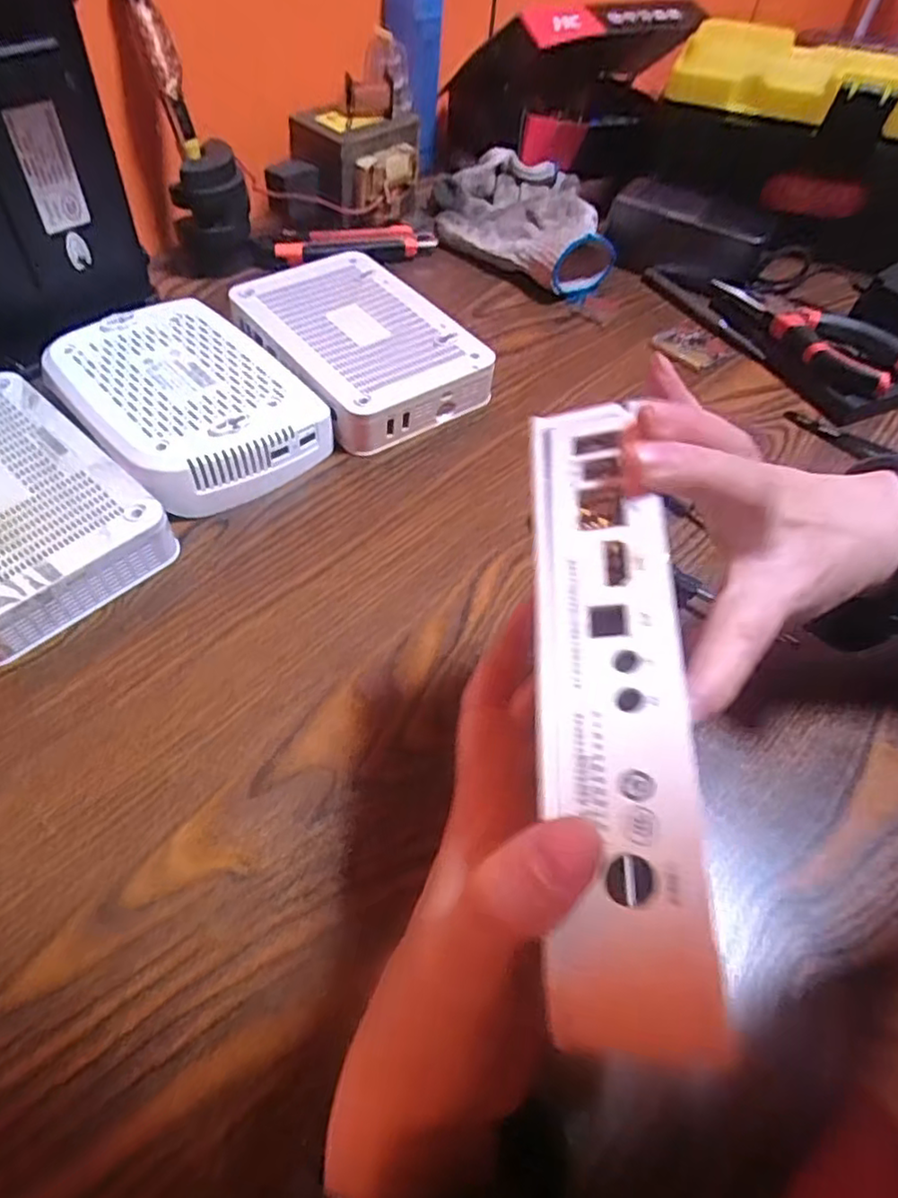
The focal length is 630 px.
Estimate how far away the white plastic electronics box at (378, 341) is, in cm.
46.0
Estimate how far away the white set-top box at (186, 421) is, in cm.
40.5
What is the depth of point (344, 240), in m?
0.527
